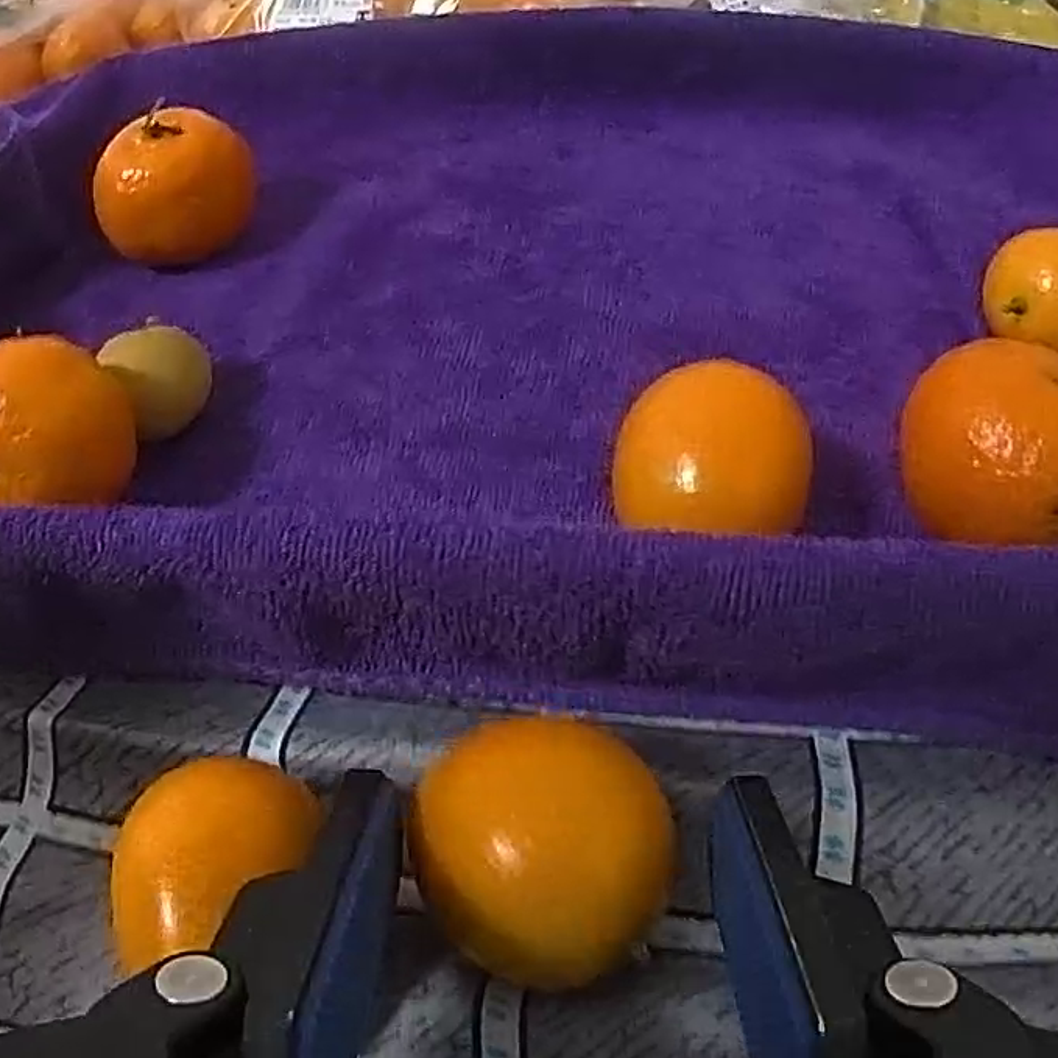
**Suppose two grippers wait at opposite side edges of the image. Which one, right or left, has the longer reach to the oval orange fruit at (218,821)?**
Right.

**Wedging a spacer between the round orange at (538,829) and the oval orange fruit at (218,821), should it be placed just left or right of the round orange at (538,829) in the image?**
Left.

